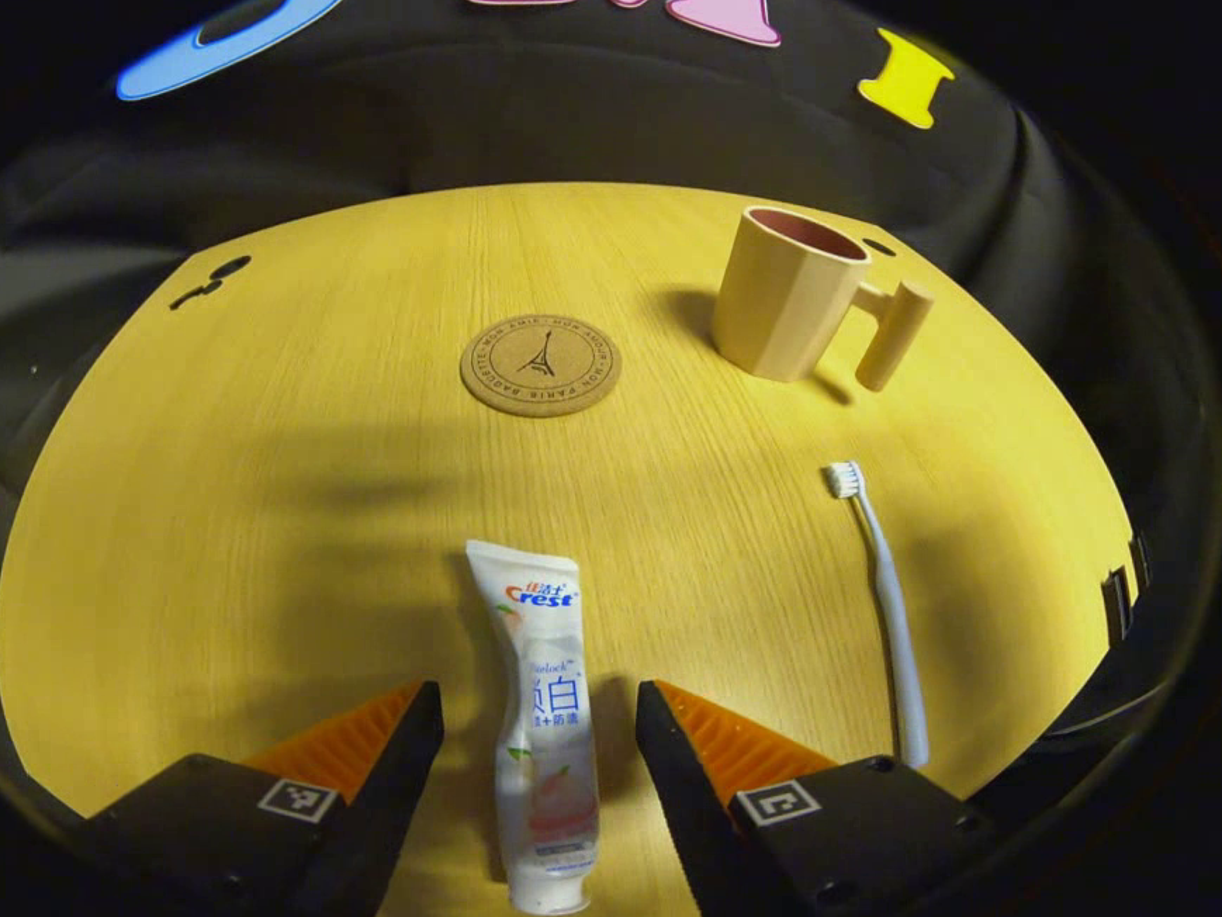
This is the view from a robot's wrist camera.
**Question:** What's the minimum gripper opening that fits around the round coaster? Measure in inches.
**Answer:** 3.6in

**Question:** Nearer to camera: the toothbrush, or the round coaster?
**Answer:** the toothbrush

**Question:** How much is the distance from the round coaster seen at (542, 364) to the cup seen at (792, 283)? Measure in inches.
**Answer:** 5.8in

